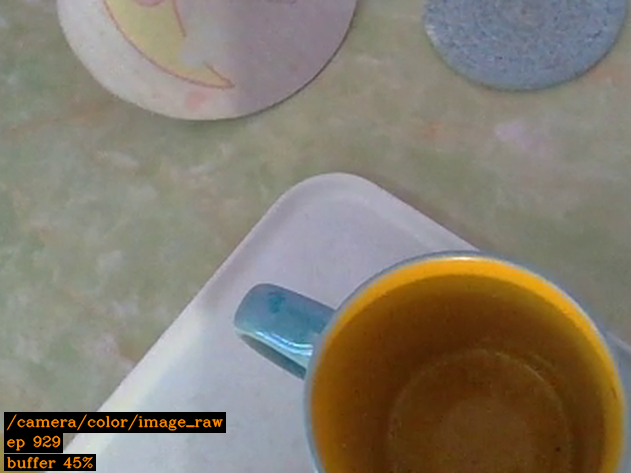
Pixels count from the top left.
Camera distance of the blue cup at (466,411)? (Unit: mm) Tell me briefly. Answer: Estimated at 279 millimeters.
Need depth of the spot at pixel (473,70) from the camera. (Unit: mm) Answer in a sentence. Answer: I'd estimate 345 millimeters.
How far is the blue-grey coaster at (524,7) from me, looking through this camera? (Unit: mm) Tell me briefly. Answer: Looks like 351 millimeters.
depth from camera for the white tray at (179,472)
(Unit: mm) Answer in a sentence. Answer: The white tray at (179,472) sits about 308 millimeters away.
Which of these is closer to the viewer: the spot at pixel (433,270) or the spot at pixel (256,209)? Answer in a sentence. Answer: The spot at pixel (433,270) is nearer the lens.
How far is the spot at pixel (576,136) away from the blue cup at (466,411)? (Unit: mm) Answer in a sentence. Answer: That's roughly 144 millimeters.
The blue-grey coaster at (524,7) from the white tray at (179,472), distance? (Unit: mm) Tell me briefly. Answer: Approximately 287 millimeters.
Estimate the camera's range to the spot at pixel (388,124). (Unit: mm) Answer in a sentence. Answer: It's about 352 millimeters away.
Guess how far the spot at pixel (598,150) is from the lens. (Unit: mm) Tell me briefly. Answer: Looks like 316 millimeters.
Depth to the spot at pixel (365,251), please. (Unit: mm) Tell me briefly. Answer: About 323 millimeters from the camera.
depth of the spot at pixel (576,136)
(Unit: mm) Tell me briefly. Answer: Roughly 322 millimeters from the viewpoint.
